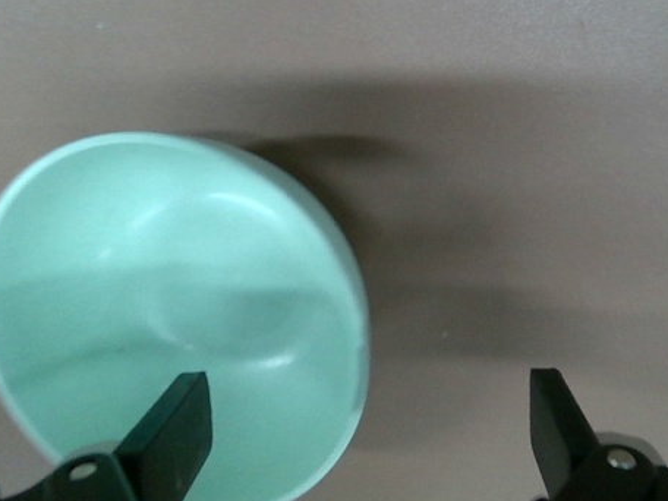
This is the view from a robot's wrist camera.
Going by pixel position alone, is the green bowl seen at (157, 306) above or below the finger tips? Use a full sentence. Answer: The green bowl seen at (157, 306) appears above the finger tips in the image.
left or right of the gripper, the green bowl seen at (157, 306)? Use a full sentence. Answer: The lateral correction needed for the green bowl is to the left.
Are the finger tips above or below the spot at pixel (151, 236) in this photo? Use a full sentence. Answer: The finger tips appear below the spot at pixel (151, 236) in the photo.
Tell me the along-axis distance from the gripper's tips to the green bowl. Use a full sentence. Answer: The approach depth from the fingertips to the green bowl is about 6.9 cm.
